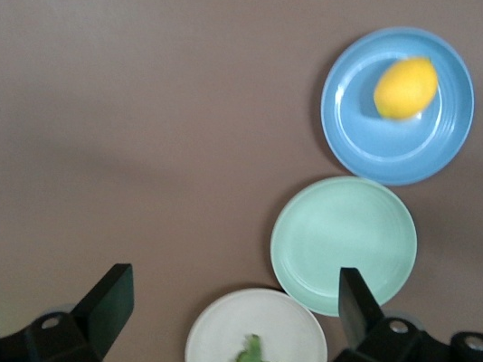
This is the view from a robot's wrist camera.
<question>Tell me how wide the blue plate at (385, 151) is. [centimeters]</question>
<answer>19.7 cm.</answer>
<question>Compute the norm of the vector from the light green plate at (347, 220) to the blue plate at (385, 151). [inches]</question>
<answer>4.2 in.</answer>
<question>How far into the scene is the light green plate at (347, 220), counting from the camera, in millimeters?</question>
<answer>481 mm.</answer>
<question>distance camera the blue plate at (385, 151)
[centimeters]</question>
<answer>46.4 cm.</answer>
